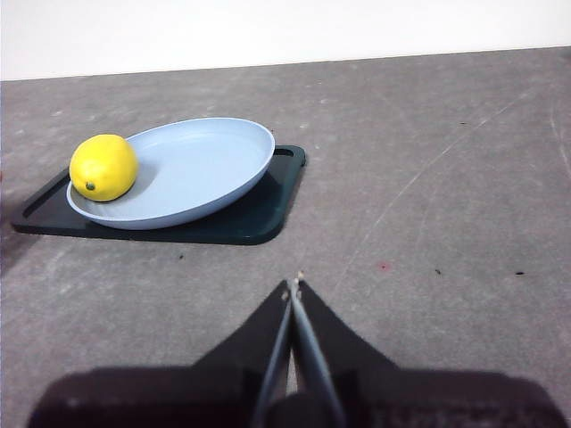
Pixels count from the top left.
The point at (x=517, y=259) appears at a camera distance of 28.2 centimeters.
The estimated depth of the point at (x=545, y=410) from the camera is 5.3 centimeters.
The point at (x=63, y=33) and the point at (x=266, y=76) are 42.1 centimeters apart.
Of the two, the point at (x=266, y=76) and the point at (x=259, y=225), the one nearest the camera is the point at (x=259, y=225).
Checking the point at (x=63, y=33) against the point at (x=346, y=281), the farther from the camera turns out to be the point at (x=63, y=33).
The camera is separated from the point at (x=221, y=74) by 72.9 centimeters.
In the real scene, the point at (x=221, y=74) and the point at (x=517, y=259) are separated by 60.1 centimeters, point to point.
